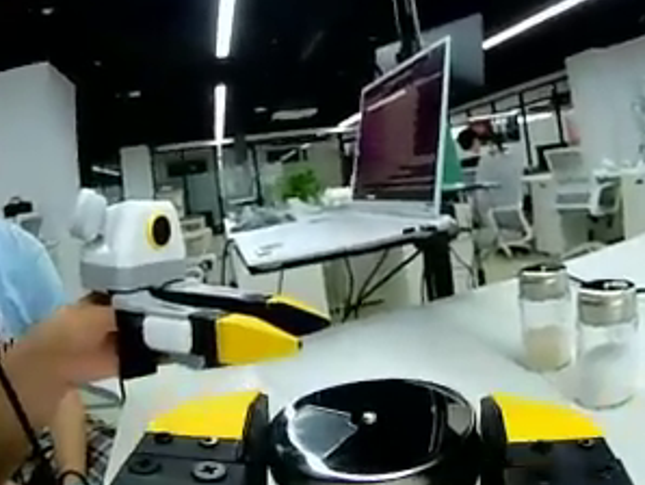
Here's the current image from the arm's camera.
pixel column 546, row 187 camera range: 355 cm
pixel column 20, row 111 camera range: 389 cm
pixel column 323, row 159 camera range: 488 cm
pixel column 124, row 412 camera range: 39 cm
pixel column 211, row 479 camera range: 7 cm
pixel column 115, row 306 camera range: 29 cm
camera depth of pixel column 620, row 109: 434 cm
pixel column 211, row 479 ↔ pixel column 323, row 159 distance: 490 cm
